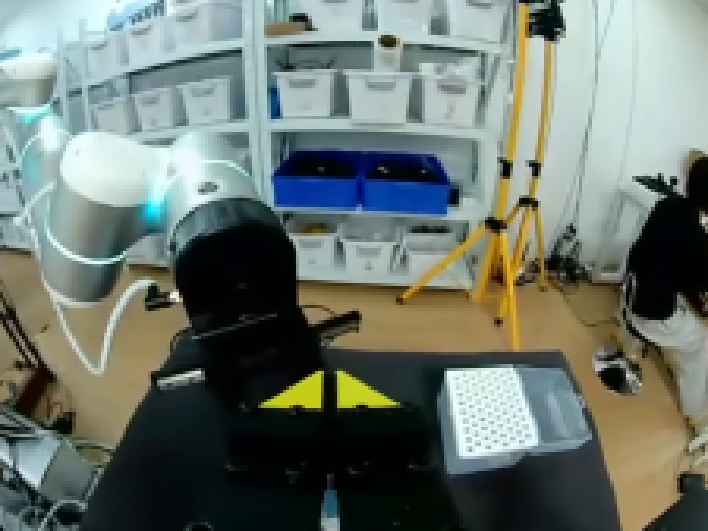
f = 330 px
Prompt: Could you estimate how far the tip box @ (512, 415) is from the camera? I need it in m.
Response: 0.34

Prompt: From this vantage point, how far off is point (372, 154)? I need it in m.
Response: 1.95

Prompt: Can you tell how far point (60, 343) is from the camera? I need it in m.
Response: 1.34

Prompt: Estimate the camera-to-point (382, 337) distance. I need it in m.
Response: 1.63

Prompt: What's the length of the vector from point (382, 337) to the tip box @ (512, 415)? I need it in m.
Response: 1.30

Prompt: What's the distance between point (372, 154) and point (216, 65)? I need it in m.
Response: 1.14

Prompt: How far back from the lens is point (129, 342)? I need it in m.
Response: 1.46

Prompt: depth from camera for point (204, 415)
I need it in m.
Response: 0.40

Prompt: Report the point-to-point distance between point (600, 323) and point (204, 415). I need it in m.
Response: 2.20

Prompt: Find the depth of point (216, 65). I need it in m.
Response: 1.64

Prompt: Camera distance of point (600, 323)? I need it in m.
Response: 1.66

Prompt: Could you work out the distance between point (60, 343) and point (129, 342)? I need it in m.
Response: 0.54

